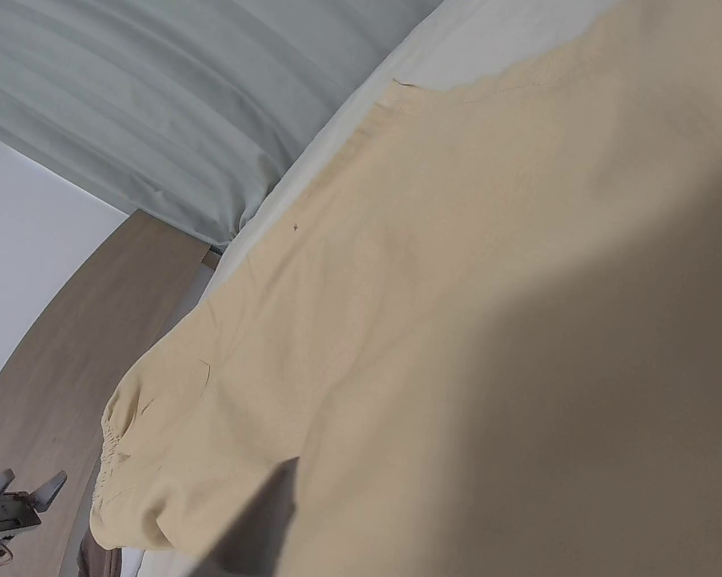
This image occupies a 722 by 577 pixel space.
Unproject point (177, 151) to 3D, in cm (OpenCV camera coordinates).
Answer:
(-70.0, -55.0, 97.3)

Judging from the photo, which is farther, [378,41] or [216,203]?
[216,203]

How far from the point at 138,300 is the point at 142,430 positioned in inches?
34.88

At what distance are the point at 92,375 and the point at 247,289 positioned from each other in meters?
0.88

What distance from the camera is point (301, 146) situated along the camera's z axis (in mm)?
1007

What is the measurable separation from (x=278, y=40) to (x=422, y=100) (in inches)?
36.25

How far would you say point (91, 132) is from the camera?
2.759ft

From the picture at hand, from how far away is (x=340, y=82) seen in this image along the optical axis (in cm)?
86.8

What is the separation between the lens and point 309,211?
219mm

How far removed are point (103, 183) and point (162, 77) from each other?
0.56 m

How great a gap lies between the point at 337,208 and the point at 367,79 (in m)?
0.82

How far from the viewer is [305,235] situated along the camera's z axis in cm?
20.8

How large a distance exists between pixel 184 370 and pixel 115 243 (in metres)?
1.10

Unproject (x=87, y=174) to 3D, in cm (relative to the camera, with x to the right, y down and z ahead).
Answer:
(-116.7, -52.7, 92.4)

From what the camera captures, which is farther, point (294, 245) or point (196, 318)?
point (196, 318)

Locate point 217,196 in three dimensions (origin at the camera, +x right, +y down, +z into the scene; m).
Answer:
(-0.584, -0.391, 1.116)

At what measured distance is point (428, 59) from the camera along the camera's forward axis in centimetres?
27.2

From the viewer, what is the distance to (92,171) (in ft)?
3.05

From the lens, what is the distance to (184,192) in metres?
1.09

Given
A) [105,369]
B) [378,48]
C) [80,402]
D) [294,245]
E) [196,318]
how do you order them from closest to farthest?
[294,245] → [196,318] → [80,402] → [105,369] → [378,48]

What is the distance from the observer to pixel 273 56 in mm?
793

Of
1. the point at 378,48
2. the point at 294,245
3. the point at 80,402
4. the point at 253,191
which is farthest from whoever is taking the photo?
the point at 253,191

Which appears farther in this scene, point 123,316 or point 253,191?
point 253,191
